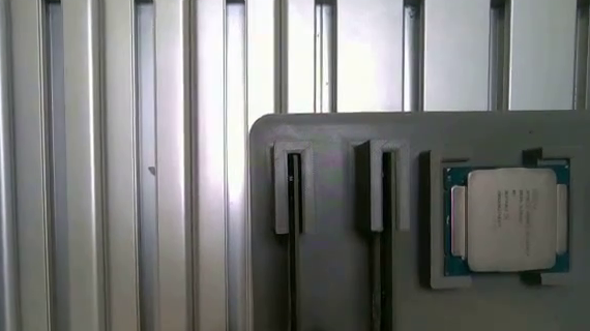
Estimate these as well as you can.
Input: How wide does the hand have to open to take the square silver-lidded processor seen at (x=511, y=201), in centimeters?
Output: 3.8 cm
